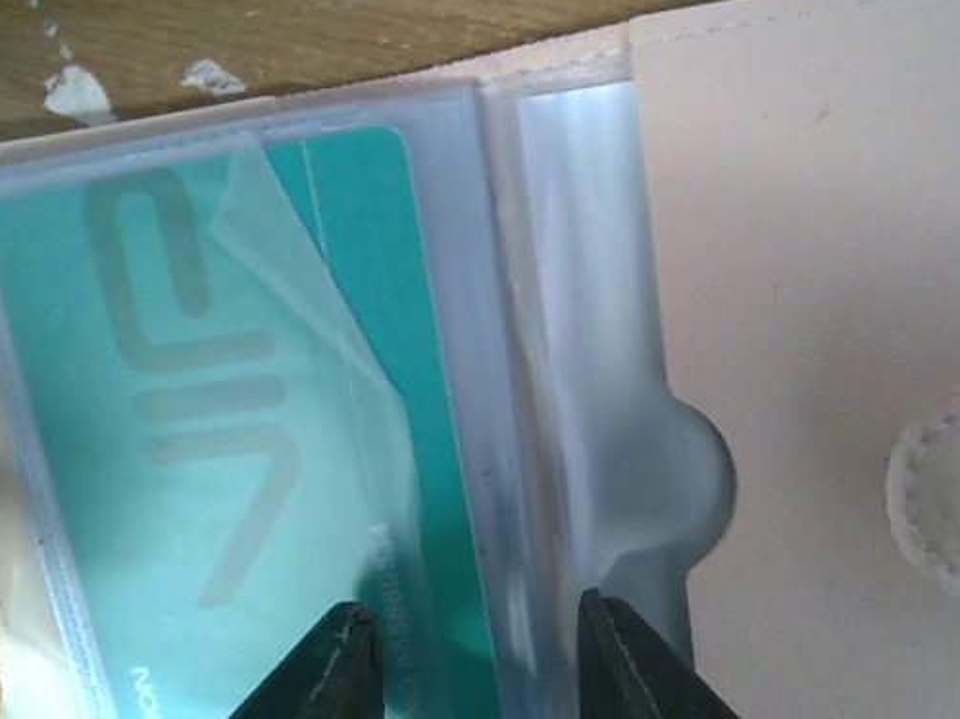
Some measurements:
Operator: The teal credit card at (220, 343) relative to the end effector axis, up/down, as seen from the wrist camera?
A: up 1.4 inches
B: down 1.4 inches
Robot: A
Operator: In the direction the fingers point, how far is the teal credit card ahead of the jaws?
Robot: 0.5 inches.
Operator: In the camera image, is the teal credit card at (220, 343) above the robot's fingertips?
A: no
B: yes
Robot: B
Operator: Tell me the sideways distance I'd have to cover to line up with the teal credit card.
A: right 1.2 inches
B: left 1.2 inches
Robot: B
